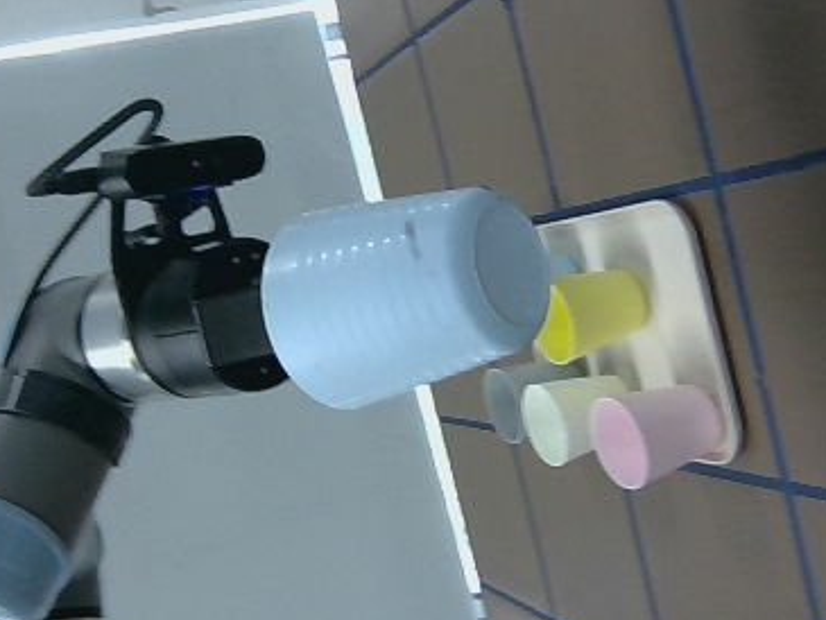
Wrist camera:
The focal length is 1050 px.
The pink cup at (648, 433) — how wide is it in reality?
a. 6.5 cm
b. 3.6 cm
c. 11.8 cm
a. 6.5 cm
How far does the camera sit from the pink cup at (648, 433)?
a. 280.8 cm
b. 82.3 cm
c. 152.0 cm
b. 82.3 cm
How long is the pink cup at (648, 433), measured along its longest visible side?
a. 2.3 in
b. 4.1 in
b. 4.1 in
